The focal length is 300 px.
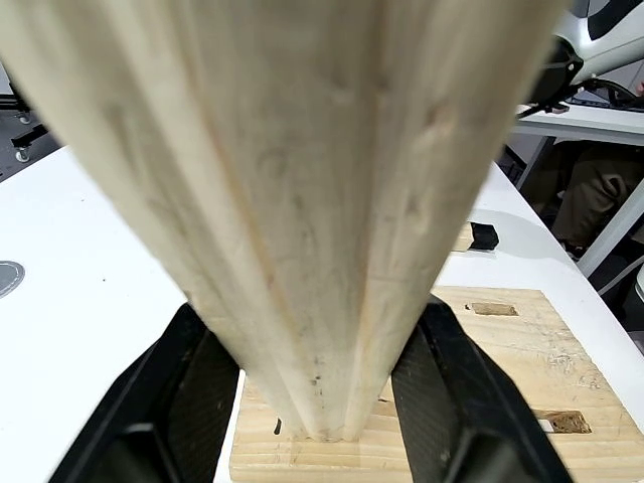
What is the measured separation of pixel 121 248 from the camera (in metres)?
0.30

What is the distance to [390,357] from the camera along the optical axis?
71mm

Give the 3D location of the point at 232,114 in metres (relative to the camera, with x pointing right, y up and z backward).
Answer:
(-0.010, 0.016, -0.033)

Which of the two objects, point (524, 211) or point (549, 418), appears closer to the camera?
point (549, 418)

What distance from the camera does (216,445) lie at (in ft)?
0.22

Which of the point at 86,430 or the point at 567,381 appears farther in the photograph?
the point at 567,381

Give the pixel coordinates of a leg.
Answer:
(301, 200)

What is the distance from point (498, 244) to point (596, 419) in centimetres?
22.8

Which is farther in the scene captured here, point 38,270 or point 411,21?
point 38,270

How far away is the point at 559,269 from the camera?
0.33 meters

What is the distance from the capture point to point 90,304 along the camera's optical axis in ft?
0.81

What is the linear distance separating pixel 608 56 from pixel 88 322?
47.7 cm

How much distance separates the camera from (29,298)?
0.25m

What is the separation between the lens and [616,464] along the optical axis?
0.14 m

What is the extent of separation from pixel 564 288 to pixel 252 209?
1.207ft

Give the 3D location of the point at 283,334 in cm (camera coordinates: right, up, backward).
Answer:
(-0.8, -1.4, -6.2)

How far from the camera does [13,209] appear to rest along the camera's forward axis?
0.33 m

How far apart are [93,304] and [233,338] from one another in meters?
0.25
